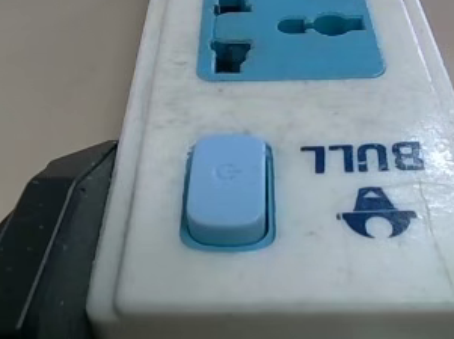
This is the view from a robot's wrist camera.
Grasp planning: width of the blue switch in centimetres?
1.1 cm
